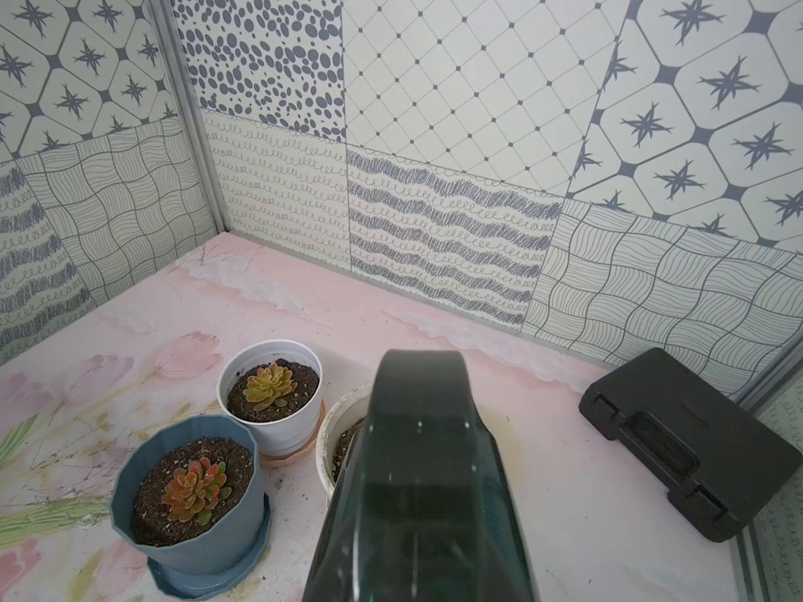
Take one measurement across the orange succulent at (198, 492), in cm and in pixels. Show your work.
Actual size ≈ 5.6 cm
Edges: (173, 473), (216, 506)
Size in pixels = √((216 − 173)² + (506 − 473)²) = 54 px
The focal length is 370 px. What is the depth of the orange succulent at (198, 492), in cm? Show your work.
Distance = focal length × actual size ÷ size in pixels = 370 × 5.6 ÷ 54 = 38.4 cm
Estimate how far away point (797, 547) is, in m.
0.488
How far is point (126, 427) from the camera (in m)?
0.555
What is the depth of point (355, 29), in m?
0.595
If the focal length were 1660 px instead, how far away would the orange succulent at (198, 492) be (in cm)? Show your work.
Distance = focal length × actual size ÷ size in pixels = 1660 × 5.6 ÷ 54 = 172.1 cm
